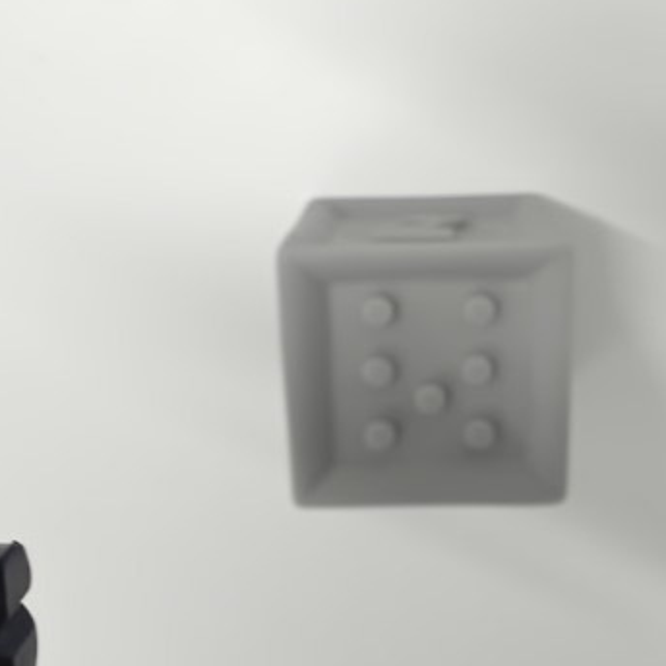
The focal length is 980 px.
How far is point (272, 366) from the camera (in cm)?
24.3
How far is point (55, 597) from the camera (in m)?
0.262
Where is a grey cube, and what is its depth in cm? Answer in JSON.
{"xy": [423, 304], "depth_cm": 18.6}
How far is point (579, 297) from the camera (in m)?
0.238
